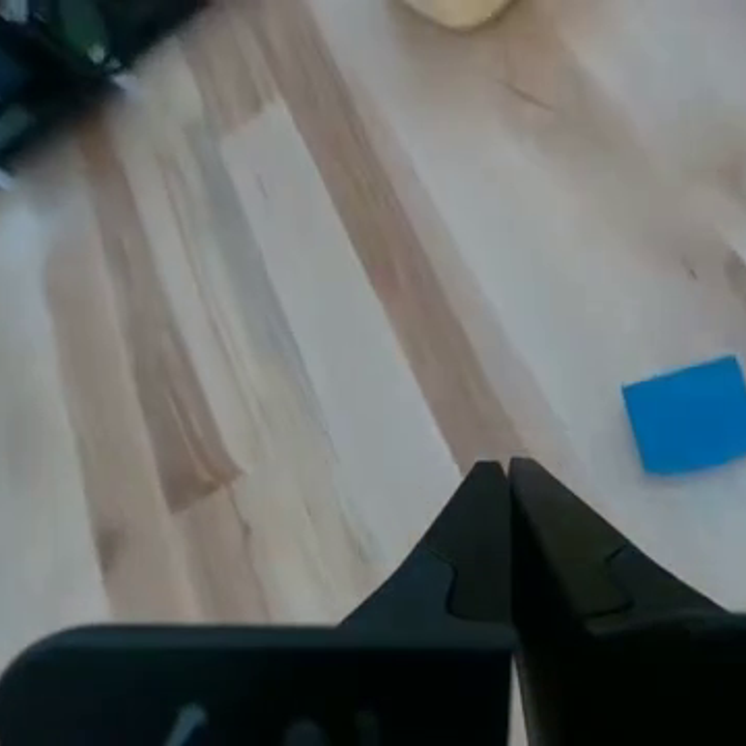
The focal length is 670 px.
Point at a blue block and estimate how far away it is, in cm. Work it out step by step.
Location: (695, 417)
Edges: (680, 371), (709, 467)
Size in the image = sqrt((709 - 680)^2 + (467 - 371)^2) = 100 px
Real size: about 3.3 cm
Depth = focal length * real size / size in the image = 670 * 3.3 / 100 = 22.1 cm
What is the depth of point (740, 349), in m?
0.239
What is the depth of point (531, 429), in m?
0.258
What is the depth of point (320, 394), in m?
0.297
